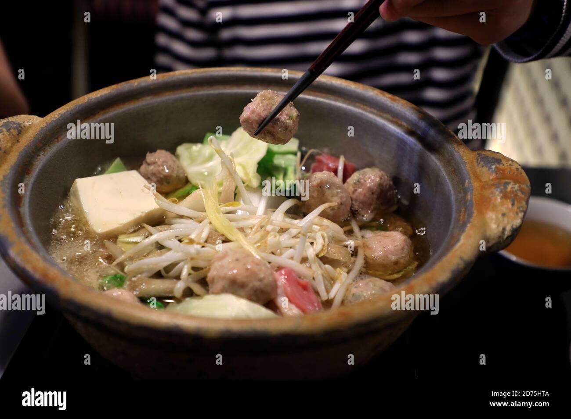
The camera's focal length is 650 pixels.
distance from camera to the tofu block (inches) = 15.9
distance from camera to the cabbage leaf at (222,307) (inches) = 12.8
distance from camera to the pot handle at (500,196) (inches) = 13.4
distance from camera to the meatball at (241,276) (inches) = 13.1
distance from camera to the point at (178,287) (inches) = 14.1
